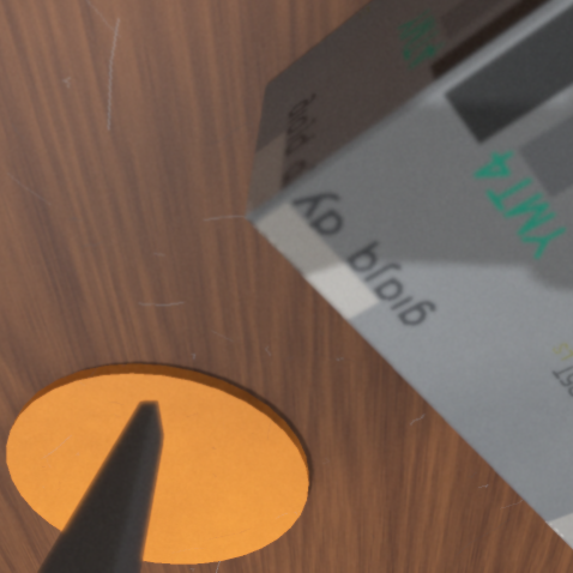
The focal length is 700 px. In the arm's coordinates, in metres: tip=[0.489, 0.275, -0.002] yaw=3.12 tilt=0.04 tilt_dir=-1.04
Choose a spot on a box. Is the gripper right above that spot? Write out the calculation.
Box: at (536, 252)
Where the gripper would land: (475, 316)
Error right in the image ≈ 0.008 m
Error up in the image ≈ 0.013 m
Image right, in the arm's axes = (cos(yaw), sin(yaw)) = (cos(3.12), sin(3.12)) = (-1.000, 0.022)
Image up, in the arm's axes = (-sin(yaw), cos(yaw)) = (-0.022, -1.000)
Move = error right · image right + error up · image up = 0.008 · (-1.000, 0.022) + 0.013 · (-0.022, -1.000) = (-0.008, -0.013) m
Target = tip + move = (0.489, 0.275) + (-0.008, -0.013) = (0.481, 0.262) m
Length of the move = √((-0.008)² + (-0.013)²) = 0.015 m
Lined up (within 0.02 m)? 0.015 < 0.02, so yes
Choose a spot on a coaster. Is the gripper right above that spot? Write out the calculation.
Coaster: at (205, 463)
Where the gripper would land: (475, 316)
Error right in the image ≈ -0.058 m
Error up in the image ≈ -0.103 m
Image right, in the arm's axes = (cos(yaw), sin(yaw)) = (cos(3.12), sin(3.12)) = (-1.000, 0.022)
Image up, in the arm's axes = (-sin(yaw), cos(yaw)) = (-0.022, -1.000)
Move = error right · image right + error up · image up = -0.058 · (-1.000, 0.022) + (-0.103) · (-0.022, -1.000) = (0.060, 0.102) m
Target = tip + move = (0.489, 0.275) + (0.060, 0.102) = (0.549, 0.377) m
Length of the move = √(0.060² + 0.102²) = 0.118 m
Lined up (within 0.02 m)? 0.118 ≥ 0.02, so no
